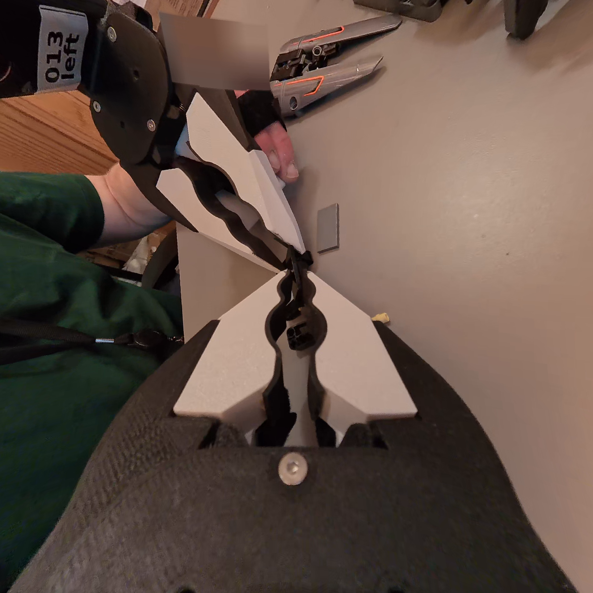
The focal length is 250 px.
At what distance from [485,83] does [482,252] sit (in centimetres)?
8.9

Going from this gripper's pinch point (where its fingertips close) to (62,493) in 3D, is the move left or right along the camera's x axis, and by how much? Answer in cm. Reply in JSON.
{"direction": "left", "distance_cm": 18.5}

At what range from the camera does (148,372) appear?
26.6cm

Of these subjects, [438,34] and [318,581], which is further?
[438,34]

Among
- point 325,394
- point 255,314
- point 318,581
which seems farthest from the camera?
point 255,314

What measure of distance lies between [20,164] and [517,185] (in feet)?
2.666

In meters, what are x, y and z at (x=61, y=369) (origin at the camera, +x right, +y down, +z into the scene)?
(-0.211, 0.066, 0.224)

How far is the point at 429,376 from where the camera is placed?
7.3 cm

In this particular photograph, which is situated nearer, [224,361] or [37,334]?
[224,361]

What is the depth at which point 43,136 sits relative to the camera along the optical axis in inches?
19.33

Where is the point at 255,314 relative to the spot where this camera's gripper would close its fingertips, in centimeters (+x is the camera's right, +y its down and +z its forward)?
(-1.7, 2.2, -5.6)

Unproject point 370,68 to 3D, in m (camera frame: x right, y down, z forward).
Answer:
(0.050, -0.154, 0.168)

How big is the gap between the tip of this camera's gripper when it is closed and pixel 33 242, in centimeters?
29.8

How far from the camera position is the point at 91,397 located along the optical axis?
0.226m

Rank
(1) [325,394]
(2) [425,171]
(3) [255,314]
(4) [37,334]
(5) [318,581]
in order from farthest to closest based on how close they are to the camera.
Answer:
1. (4) [37,334]
2. (2) [425,171]
3. (3) [255,314]
4. (1) [325,394]
5. (5) [318,581]

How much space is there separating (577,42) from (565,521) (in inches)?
7.14

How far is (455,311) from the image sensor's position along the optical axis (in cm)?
11.1

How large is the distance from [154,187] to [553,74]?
217mm

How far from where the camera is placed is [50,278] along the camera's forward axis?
9.86 inches

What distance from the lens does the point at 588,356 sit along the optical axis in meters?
0.083

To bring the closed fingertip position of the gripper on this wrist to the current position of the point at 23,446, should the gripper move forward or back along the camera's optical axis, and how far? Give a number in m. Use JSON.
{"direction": "forward", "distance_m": 0.037}

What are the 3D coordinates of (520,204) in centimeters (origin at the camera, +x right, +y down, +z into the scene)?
(9.4, -3.8, 10.4)

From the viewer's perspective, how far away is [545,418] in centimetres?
8.6

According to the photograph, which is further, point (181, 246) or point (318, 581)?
point (181, 246)

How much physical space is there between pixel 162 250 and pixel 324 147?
1.573 ft

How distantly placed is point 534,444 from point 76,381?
0.315 meters

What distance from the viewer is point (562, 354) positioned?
0.286 ft
